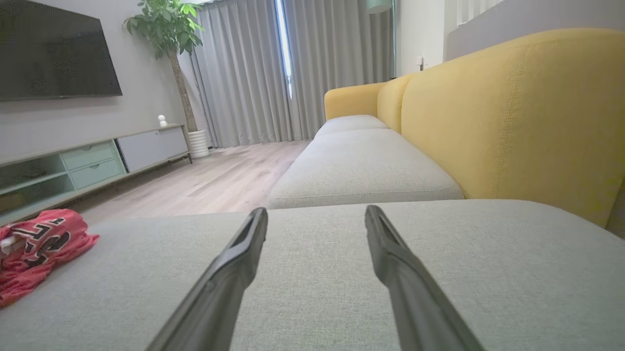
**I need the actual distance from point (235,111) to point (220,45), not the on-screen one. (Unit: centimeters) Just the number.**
93.9

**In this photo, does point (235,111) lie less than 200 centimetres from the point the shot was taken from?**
no

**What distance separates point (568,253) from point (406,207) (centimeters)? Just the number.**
22.7

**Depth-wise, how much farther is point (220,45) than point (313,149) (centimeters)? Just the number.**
233.0

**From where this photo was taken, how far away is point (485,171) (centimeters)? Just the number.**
58.6

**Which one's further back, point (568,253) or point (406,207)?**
point (406,207)

